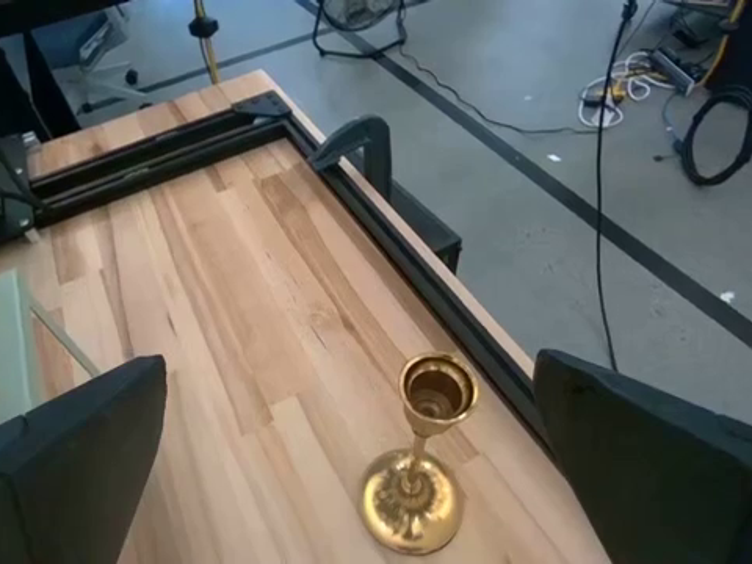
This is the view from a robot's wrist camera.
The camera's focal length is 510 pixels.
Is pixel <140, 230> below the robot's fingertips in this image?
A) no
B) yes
A) no
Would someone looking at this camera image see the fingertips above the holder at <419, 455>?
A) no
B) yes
B) yes
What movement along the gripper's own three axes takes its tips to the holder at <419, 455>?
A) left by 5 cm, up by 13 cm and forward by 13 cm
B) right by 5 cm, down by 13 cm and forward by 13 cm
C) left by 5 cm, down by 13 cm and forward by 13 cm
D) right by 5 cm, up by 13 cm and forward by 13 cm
B) right by 5 cm, down by 13 cm and forward by 13 cm
